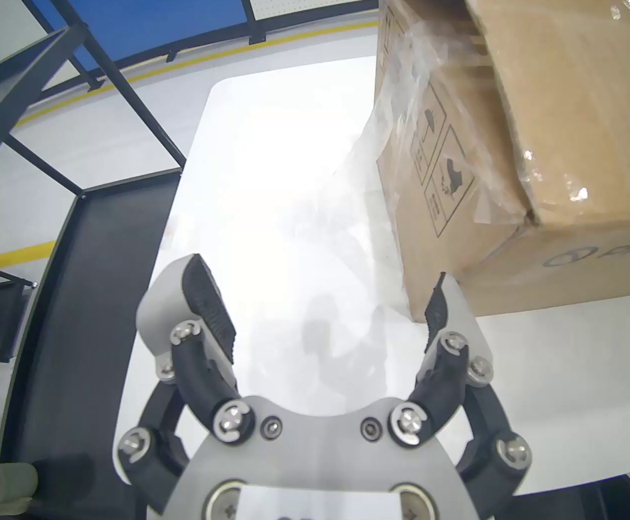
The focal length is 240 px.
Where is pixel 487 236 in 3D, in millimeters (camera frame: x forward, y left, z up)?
(91, -68, 9)

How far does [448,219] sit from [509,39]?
0.09 meters

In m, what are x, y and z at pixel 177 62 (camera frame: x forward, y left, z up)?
(1.820, 1.101, 1.578)

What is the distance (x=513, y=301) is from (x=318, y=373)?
0.540 feet

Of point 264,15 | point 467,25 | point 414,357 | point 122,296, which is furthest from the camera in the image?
point 264,15

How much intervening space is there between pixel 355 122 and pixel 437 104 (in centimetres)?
25.1

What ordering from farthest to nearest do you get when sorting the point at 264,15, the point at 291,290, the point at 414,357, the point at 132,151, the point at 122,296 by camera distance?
the point at 264,15, the point at 132,151, the point at 122,296, the point at 291,290, the point at 414,357

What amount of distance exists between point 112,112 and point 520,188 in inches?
94.80

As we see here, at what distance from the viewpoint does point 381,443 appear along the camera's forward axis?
54mm

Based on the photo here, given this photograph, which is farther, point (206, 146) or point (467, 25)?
point (206, 146)

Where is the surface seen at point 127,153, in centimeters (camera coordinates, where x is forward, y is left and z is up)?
(139.6, 112.9, 64.3)

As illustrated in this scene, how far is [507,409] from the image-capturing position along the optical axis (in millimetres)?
175

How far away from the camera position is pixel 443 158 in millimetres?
116

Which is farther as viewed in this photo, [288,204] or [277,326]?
[288,204]

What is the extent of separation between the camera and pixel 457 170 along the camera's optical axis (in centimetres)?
10.5

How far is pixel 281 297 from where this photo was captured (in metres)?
0.24

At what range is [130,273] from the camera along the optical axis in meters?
0.53

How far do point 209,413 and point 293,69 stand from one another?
1.715 feet

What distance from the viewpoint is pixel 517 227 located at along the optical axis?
0.08 metres

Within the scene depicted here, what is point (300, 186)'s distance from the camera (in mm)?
300

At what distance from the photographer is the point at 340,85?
1.238ft

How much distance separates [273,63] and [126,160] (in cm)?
115.6

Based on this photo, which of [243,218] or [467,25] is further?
[243,218]
